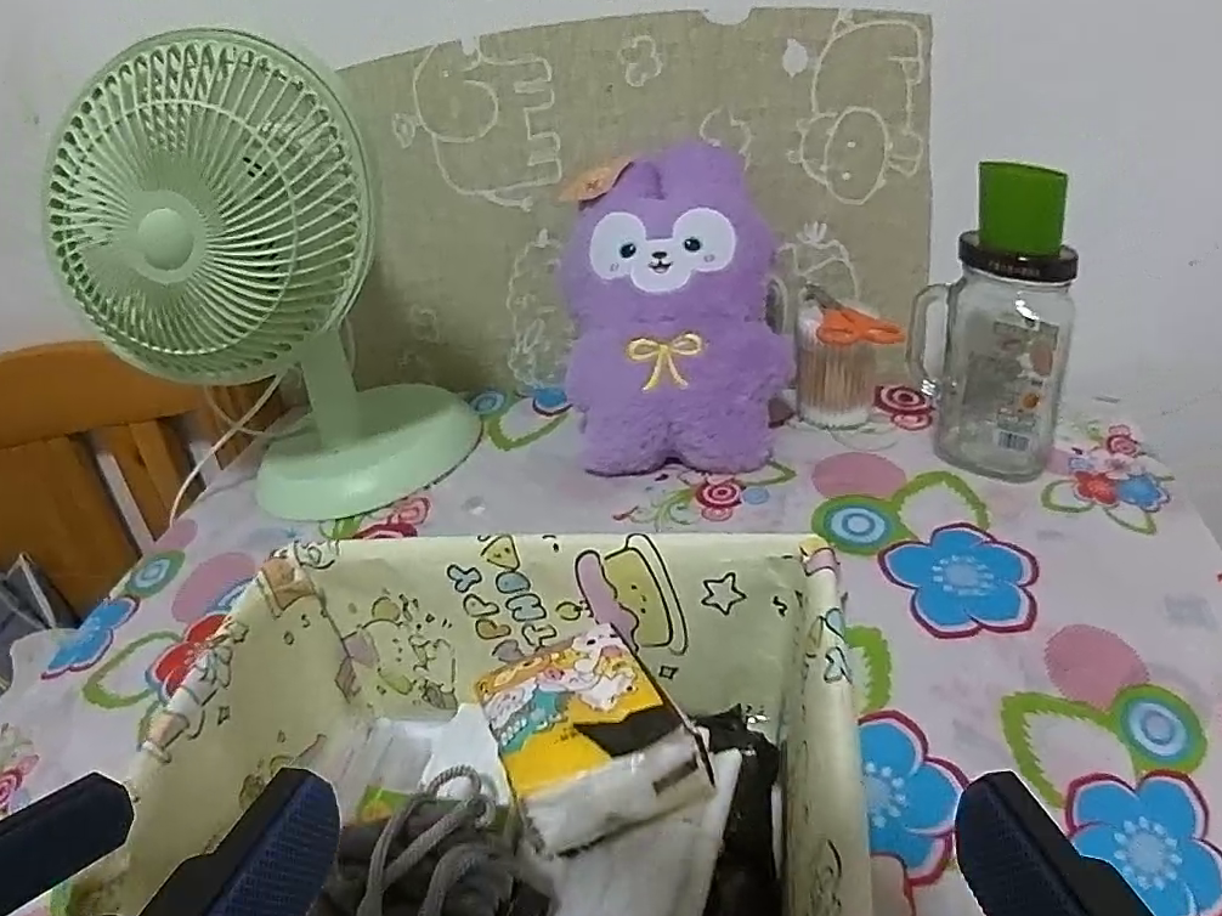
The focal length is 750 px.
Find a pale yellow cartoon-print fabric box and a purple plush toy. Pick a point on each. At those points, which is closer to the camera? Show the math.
Pale yellow cartoon-print fabric box: pixel (337, 633), depth ≈ 27.2 cm
Purple plush toy: pixel (682, 365), depth ≈ 42.9 cm
Depths: 27.2 < 42.9
Answer: pale yellow cartoon-print fabric box
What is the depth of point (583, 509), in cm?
44.2
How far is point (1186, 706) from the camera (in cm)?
27.0
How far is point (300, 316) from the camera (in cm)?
37.3
